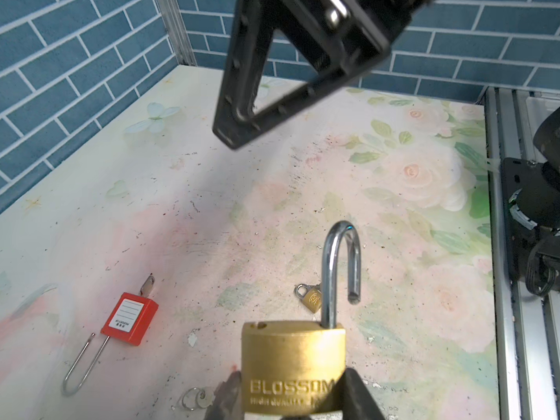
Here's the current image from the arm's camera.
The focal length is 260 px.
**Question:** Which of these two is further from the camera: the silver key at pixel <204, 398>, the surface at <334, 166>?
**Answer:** The surface at <334, 166> lies farther out.

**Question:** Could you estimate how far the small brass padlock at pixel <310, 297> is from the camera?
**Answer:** Roughly 29.7 centimeters from the viewpoint.

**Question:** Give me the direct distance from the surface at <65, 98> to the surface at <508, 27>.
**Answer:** Close to 81.0 centimeters.

